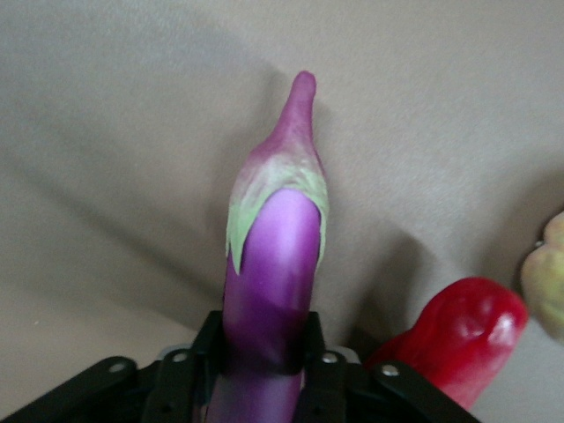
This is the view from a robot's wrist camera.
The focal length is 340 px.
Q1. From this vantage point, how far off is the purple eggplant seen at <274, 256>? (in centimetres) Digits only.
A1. 11.7

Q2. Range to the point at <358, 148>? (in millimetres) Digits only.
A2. 145

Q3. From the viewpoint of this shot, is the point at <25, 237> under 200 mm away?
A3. Yes.

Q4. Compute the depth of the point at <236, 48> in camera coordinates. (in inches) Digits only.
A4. 5.3

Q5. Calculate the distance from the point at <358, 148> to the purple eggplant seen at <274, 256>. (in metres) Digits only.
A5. 0.062

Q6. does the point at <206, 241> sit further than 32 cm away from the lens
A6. No.

